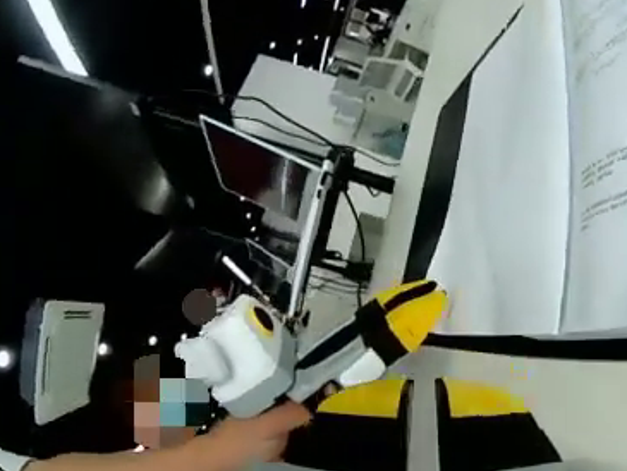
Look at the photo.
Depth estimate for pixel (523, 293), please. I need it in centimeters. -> 16.1
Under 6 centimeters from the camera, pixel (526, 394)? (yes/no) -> no
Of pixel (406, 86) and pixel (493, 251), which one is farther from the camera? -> pixel (406, 86)
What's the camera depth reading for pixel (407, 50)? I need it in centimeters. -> 283.7
